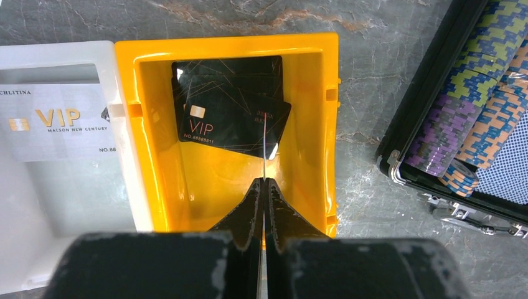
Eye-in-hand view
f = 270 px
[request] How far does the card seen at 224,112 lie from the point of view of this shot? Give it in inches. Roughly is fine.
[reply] 9
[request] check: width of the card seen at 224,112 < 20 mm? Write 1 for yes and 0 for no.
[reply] 0
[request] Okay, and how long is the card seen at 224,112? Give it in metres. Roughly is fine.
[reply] 0.08
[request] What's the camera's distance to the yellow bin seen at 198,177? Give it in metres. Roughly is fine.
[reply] 0.24
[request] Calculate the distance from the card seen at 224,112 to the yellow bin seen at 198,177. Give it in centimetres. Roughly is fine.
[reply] 6
